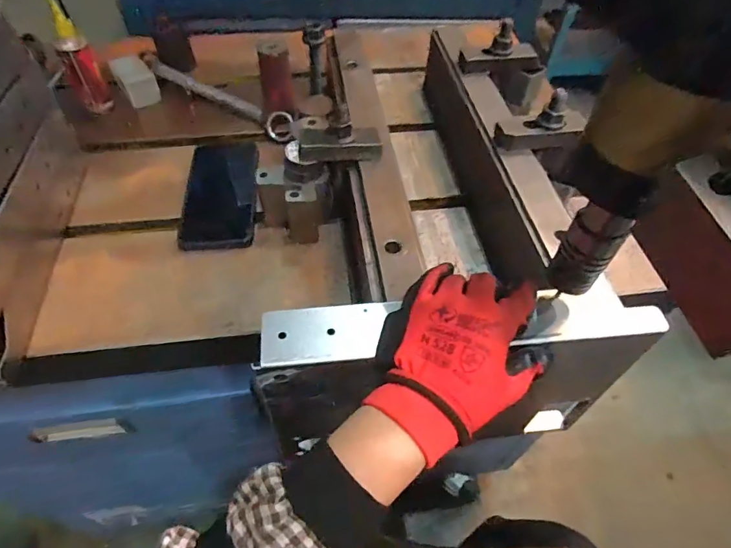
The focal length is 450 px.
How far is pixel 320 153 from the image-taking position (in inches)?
17.27

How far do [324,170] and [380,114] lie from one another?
9.6cm

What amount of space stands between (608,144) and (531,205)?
18.8 cm

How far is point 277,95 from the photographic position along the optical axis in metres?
0.586

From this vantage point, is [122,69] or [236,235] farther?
[122,69]

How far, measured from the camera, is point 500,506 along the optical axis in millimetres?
1047

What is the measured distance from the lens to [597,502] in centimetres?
107.0

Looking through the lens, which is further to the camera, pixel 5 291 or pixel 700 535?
pixel 700 535

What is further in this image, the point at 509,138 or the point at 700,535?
the point at 700,535

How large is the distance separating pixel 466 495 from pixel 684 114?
3.179 feet

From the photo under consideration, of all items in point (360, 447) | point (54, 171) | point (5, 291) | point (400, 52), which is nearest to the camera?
point (360, 447)

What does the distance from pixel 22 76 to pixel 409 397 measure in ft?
1.533

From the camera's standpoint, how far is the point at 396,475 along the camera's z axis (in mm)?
256

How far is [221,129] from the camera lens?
59.2cm

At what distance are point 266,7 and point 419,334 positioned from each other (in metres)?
1.009

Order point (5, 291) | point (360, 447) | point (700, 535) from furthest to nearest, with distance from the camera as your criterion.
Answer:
point (700, 535) > point (5, 291) > point (360, 447)

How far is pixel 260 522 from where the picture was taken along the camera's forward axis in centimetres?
23.6

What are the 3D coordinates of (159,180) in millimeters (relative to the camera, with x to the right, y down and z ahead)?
(-248, -112, 544)

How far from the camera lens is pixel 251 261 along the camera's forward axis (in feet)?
1.544

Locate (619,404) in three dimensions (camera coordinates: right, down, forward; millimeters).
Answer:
(620, 320, 1110)

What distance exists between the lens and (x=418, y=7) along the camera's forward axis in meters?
1.046

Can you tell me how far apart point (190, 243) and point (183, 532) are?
293 millimetres

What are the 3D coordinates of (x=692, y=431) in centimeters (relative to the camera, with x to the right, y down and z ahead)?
(78.4, 37.9, 108.9)
